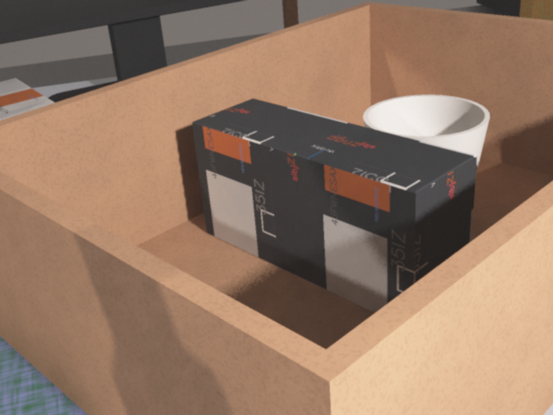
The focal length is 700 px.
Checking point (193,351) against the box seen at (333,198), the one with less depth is point (193,351).
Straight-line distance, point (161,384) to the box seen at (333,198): 16.6 cm.
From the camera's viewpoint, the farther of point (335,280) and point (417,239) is point (335,280).
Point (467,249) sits 25.0 cm from the camera.
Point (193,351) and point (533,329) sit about 14.6 cm from each other.
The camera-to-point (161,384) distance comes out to 27.7 cm.
